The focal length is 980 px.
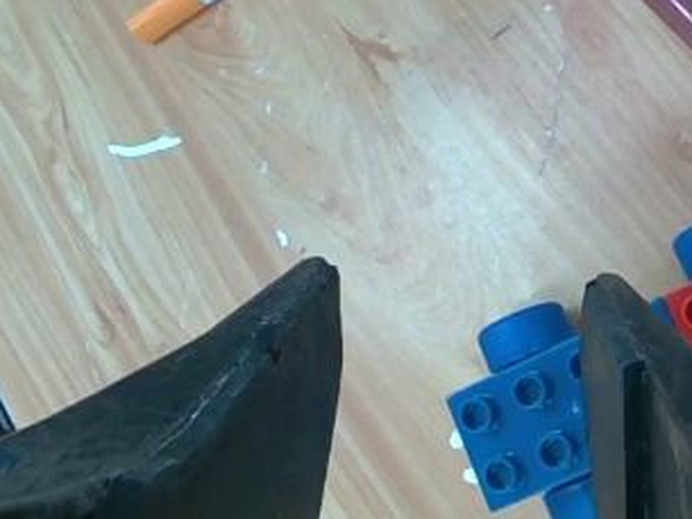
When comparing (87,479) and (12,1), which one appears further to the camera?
(12,1)

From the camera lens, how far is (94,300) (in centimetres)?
38.5

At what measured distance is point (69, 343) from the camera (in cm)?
39.0

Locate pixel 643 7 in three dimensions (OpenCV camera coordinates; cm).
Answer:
(9.0, -7.6, 28.1)

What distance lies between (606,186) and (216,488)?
0.220 metres

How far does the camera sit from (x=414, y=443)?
1.033 ft

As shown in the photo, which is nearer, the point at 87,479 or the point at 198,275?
the point at 87,479

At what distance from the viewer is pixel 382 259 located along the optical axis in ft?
1.061

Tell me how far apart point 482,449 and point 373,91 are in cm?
13.2

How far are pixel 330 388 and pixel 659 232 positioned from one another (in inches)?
6.51

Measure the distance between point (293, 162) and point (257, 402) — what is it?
0.246 metres

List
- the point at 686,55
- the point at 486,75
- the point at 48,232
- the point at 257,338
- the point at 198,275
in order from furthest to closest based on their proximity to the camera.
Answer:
the point at 48,232
the point at 198,275
the point at 486,75
the point at 686,55
the point at 257,338

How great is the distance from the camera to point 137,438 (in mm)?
87

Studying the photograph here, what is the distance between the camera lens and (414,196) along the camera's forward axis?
31.8cm

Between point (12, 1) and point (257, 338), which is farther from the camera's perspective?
point (12, 1)

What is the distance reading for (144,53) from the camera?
37.9cm

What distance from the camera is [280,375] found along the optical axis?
0.367 ft

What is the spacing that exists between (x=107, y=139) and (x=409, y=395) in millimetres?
158

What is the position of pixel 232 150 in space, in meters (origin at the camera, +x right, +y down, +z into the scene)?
(-0.039, -0.039, 0.356)

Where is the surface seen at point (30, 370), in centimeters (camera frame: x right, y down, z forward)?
(-11.8, 4.1, 39.9)

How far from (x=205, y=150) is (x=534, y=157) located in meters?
0.126

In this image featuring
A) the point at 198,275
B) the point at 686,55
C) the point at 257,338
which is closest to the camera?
the point at 257,338

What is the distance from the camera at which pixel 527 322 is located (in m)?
0.272
